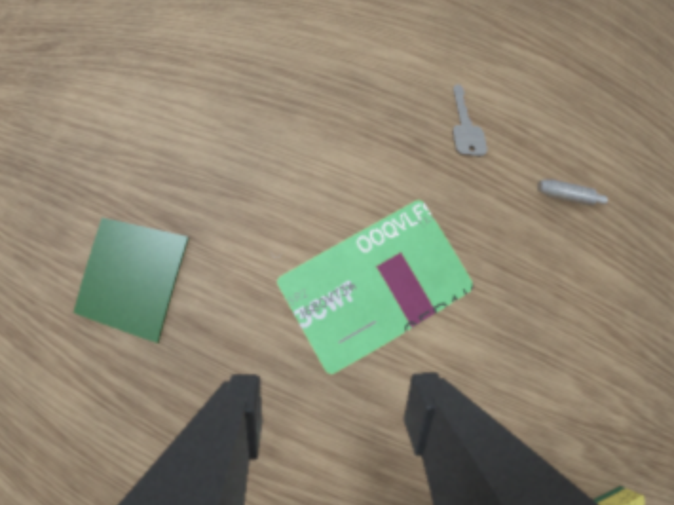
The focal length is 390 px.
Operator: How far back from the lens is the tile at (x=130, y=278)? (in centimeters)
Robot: 18.8 cm or so.
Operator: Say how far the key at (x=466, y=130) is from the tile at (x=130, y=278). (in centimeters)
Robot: Around 20.3 cm.
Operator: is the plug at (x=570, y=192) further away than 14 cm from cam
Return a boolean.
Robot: true
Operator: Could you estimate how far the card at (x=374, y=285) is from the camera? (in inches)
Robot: That's 7.5 in.
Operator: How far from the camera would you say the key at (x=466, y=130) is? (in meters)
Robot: Looks like 0.211 m.
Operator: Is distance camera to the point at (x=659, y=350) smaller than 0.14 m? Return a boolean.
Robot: false
